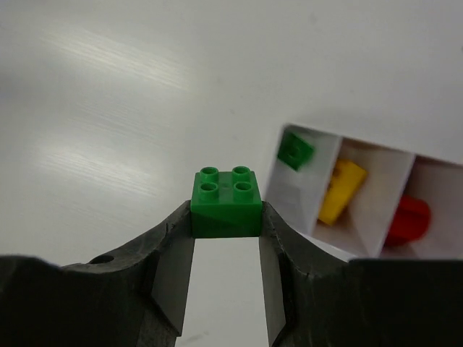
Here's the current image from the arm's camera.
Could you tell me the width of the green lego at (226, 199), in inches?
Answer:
~1.2 in
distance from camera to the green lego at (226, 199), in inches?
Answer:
~4.9 in
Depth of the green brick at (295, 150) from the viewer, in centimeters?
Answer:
~30.5 cm
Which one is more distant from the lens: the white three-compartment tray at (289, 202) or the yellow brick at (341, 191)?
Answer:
The white three-compartment tray
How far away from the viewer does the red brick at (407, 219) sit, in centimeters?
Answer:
~24.0 cm
